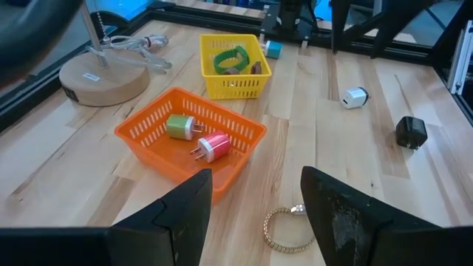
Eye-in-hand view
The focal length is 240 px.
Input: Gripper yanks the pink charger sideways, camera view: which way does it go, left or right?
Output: right
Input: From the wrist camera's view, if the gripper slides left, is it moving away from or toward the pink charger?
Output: toward
